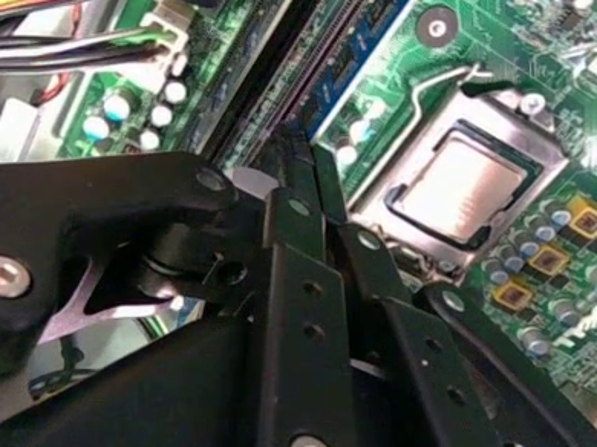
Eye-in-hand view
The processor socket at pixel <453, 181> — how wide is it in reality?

~0.056 m

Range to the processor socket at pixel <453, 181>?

~0.193 m

